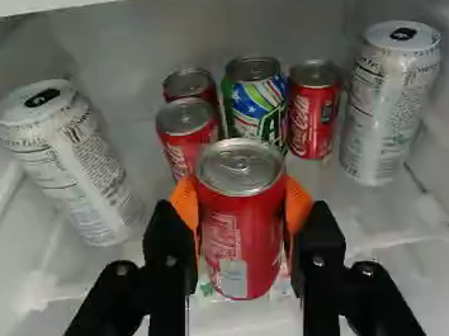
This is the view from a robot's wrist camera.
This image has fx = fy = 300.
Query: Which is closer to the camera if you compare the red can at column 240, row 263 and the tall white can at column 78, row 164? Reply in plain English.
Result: Between the red can at column 240, row 263 and the tall white can at column 78, row 164, the one closer to the camera is the red can.
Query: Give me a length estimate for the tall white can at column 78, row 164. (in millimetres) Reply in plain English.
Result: Measured along its longest side, the tall white can at column 78, row 164 is about 155 millimetres.
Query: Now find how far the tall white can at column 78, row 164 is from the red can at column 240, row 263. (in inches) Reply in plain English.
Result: The red can at column 240, row 263 and the tall white can at column 78, row 164 sit about 5.7 inches from each other.
